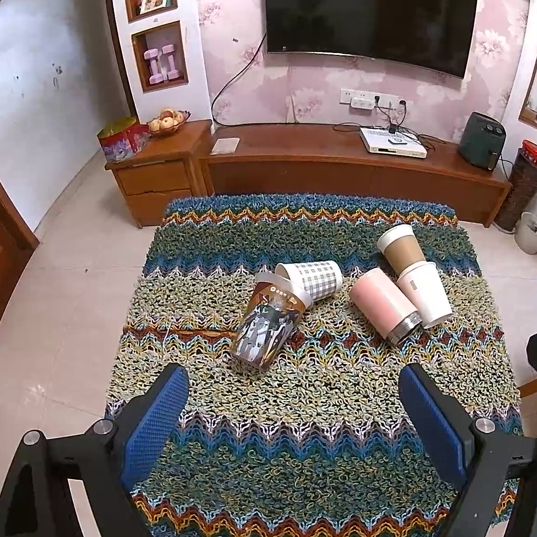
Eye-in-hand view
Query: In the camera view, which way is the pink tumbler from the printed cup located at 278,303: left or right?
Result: right
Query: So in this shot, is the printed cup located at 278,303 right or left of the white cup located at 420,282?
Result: left
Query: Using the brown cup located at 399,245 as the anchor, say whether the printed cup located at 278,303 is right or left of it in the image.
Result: left
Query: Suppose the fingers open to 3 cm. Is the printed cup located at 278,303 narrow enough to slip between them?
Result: no
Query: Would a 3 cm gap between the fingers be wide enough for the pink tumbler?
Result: no
